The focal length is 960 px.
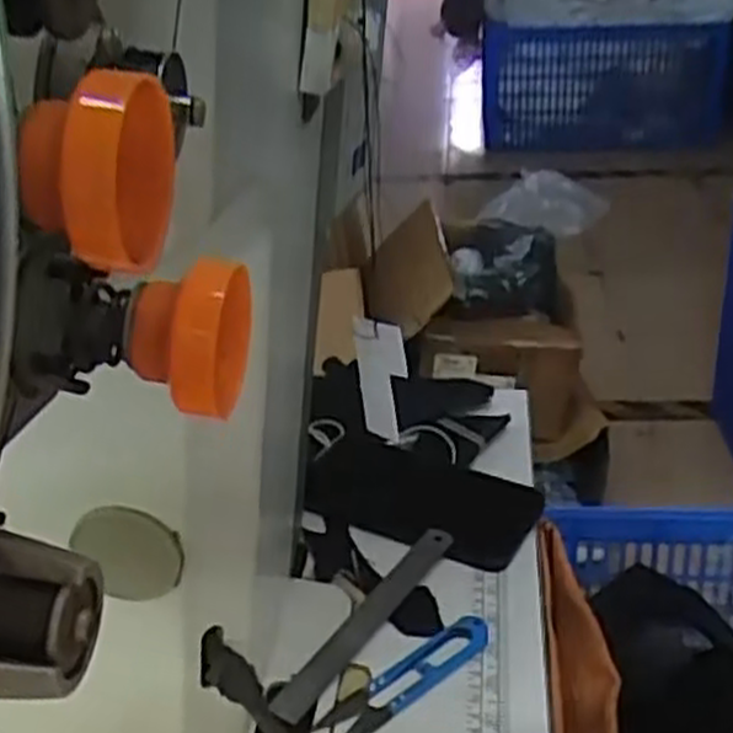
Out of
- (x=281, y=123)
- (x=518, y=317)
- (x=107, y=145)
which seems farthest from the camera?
(x=518, y=317)

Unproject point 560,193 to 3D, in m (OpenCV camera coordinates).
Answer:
(0.380, -0.339, 1.891)

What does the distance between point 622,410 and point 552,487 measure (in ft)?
1.700

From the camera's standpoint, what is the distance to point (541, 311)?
5.984 ft

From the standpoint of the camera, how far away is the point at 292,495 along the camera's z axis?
61.1 centimetres

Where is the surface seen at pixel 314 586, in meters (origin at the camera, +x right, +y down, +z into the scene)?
(-0.032, 0.136, 0.590)

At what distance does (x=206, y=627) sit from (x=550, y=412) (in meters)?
1.407

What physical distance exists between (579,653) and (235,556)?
29.3 centimetres

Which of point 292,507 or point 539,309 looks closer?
point 292,507

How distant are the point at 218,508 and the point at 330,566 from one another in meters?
0.232

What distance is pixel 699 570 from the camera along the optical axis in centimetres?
94.9

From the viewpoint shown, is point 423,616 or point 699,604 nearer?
point 423,616

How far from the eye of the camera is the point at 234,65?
0.408 m

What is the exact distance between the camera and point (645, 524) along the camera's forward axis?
0.936 meters

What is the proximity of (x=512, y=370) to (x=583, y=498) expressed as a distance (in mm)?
327

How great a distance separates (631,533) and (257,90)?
675 millimetres

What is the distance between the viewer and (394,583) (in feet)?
1.932

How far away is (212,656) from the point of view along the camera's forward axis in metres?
0.436

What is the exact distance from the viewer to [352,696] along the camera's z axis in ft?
1.673

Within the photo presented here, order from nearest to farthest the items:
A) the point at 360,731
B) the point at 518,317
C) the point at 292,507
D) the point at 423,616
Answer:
1. the point at 360,731
2. the point at 423,616
3. the point at 292,507
4. the point at 518,317

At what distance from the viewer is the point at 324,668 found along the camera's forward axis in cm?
53.4

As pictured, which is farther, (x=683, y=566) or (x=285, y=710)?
(x=683, y=566)

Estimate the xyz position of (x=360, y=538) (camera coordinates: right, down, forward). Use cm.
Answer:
(-0.4, 11.3, 62.8)
